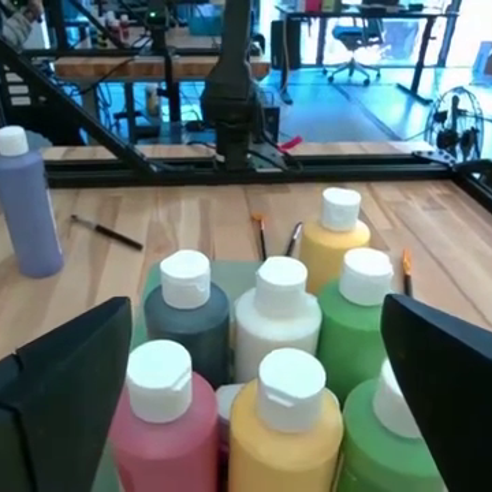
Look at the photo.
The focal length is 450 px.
Prompt: To narrow the gap between the lavender-blue bottle @ (17,163) and the yellow bottle @ (287,422) by nudging only the yellow bottle @ (287,422), which side of the yellow bottle @ (287,422) do you touch, right or left, in the camera's view?
Response: right

Prompt: If your gaze crosses the photo side to side and lands on the lavender-blue bottle @ (17,163) earlier than the yellow bottle @ (287,422), which edge is it heading toward, left or right?
Response: right

Prompt: Of the statements the lavender-blue bottle @ (17,163) is nearer or the yellow bottle @ (287,422) is nearer, regarding closeness to the lens, which one holds?
Response: the yellow bottle is nearer

Prompt: If a level laser beam moves upward across the image from its bottom, which of the yellow bottle @ (287,422) or the lavender-blue bottle @ (17,163) does it cross first?
Response: the yellow bottle

